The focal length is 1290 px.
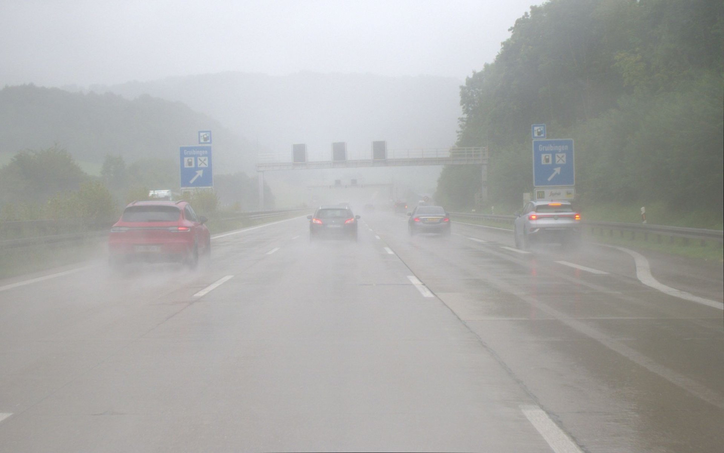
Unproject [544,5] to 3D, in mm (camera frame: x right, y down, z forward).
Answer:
(10924, -12731, 76429)

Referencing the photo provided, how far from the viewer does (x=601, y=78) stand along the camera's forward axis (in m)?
76.4

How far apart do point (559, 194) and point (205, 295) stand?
22.0m

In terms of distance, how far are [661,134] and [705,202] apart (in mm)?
3364

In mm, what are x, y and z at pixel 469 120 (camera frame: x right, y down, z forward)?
(6588, -6042, 77670)

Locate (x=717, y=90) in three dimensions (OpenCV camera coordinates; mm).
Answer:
(13152, -4782, 47427)

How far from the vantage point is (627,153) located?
67401mm

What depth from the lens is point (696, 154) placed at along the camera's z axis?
153 ft

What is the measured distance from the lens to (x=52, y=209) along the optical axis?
1328 inches

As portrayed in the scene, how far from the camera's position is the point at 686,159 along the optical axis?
4819cm

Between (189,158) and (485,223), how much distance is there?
18.2 m

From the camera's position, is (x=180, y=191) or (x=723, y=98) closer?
(x=723, y=98)

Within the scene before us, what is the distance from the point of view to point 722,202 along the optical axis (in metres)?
48.5

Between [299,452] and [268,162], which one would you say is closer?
[299,452]

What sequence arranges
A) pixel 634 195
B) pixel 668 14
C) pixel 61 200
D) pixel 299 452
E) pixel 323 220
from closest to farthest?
pixel 299 452
pixel 61 200
pixel 323 220
pixel 668 14
pixel 634 195

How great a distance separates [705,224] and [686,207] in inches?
314

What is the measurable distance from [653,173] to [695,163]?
7573 millimetres

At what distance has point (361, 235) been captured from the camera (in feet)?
151

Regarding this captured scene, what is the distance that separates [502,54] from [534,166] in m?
6.85

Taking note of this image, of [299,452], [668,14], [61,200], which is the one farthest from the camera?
[668,14]

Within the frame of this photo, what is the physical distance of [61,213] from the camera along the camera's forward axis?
3431 cm

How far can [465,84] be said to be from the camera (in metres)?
77.0
